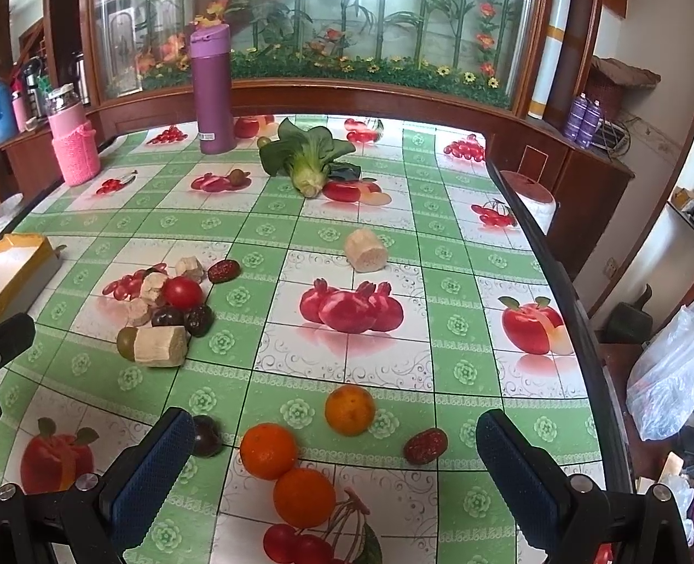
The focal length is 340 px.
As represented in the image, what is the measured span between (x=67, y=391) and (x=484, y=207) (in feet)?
1.75

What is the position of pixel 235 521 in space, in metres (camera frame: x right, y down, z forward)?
(-0.065, 0.140, 0.154)

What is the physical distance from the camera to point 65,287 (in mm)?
271

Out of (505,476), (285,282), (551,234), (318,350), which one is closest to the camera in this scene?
(505,476)

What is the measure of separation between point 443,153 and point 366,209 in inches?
9.94

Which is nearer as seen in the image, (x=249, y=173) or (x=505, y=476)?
(x=505, y=476)

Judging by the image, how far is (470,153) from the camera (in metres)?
0.55

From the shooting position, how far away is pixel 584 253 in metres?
1.35

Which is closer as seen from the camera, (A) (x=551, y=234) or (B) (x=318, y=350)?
(B) (x=318, y=350)

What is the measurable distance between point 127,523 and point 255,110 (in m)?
1.35

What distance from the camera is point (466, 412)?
224 millimetres

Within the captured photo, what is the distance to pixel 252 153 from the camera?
51.3 cm

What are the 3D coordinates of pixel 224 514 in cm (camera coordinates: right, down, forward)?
(-7.2, 13.7, 15.6)

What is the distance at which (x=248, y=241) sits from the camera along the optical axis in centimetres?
33.9

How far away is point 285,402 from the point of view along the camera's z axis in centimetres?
21.9

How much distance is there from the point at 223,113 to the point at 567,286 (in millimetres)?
549

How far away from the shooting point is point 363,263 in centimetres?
30.8

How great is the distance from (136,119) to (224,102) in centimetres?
105.2

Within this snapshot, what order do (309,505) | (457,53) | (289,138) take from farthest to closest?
(457,53), (289,138), (309,505)

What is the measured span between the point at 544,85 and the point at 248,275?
1559mm

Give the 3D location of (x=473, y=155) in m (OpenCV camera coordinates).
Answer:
(0.229, -0.234, 0.554)

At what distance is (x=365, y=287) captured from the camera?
308mm

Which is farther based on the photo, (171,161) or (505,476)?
(171,161)
